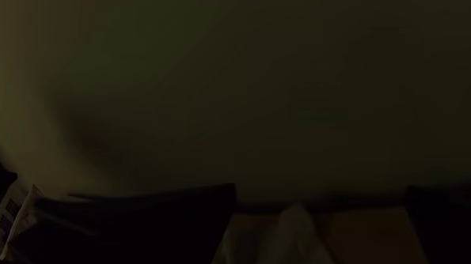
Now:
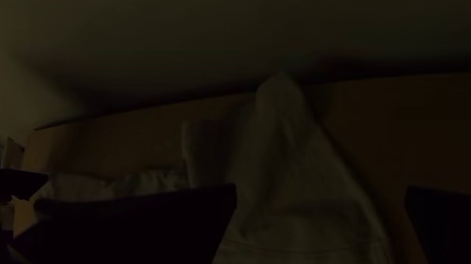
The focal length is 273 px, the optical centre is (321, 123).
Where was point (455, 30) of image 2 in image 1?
[425, 172]
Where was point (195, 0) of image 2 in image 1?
[245, 149]
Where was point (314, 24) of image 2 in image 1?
[324, 172]
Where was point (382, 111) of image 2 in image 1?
[369, 232]
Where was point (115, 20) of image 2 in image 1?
[181, 146]
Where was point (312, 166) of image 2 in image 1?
out of view
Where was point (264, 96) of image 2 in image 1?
[287, 217]
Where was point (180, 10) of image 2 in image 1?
[232, 152]
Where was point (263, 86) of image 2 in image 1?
[286, 210]
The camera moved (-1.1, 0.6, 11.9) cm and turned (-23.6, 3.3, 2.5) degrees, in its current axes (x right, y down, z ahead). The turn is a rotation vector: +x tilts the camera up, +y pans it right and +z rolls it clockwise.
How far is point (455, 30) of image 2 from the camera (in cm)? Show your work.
Same point in image 1: (425, 172)
Lens distortion: too large to triangulate
Depth by eye ~ 23.2 cm
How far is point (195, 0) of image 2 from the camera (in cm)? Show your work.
Same point in image 1: (245, 149)
Lens distortion: too large to triangulate
Depth by eye ~ 19.6 cm
